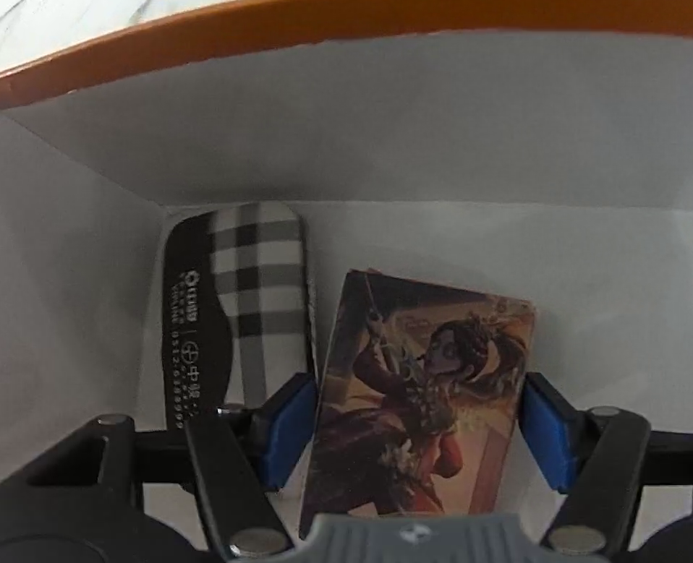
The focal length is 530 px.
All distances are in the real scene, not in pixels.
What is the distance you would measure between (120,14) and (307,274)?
232 millimetres

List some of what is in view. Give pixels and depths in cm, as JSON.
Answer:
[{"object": "picture card box", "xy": [422, 400], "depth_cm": 13.0}, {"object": "plaid case", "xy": [241, 306], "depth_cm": 18.6}]

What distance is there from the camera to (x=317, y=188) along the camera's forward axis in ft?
0.622

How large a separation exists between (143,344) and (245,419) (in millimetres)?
136

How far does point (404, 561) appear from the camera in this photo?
5.5cm

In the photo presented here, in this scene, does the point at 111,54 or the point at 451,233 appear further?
the point at 451,233

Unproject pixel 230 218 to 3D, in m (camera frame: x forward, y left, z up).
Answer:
(0.195, 0.043, 0.023)

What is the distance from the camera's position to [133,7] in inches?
11.17

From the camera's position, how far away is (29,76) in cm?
12.1

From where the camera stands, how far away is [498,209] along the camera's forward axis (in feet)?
0.595

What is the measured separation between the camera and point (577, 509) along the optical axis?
0.063 m

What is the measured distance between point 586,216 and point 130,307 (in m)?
0.180

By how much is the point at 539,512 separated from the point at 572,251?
0.088 meters

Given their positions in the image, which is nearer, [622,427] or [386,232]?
[622,427]

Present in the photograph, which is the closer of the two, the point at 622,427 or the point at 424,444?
the point at 622,427

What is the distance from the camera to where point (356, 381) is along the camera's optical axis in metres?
0.135

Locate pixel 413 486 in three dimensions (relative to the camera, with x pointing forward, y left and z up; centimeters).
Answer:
(12.8, -1.6, -5.1)

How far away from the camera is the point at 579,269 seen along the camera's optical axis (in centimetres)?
16.9
